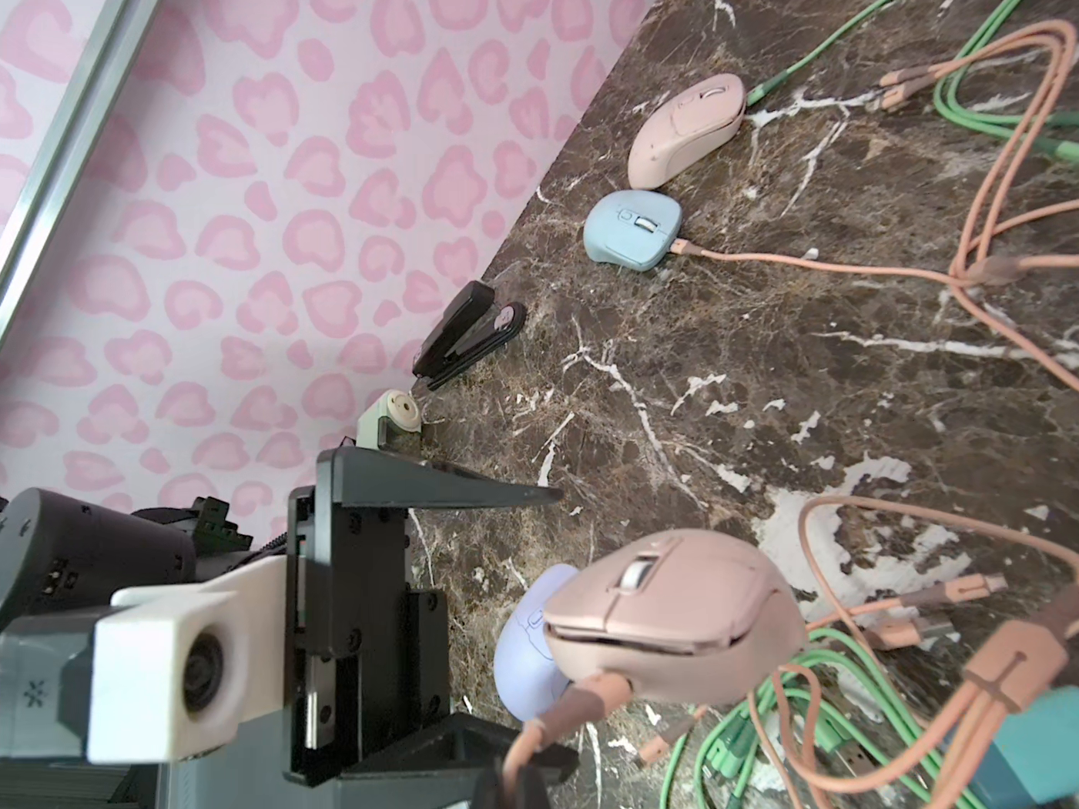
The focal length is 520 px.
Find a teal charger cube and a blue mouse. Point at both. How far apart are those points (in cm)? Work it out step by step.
Teal charger cube: at (1060, 749), depth ~ 17.4 cm
Blue mouse: at (635, 220), depth ~ 43.2 cm
Difference across the image ~ 28.1 cm
Depth difference = 43.2 - 17.4 = 25.8 cm
Straight-line distance = sqrt(difference across the image**2 + depth difference**2) = sqrt(28.1**2 + 25.8**2) = 38.1 cm
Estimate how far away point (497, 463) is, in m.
0.499
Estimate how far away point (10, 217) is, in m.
0.499
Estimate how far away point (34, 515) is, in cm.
18.4
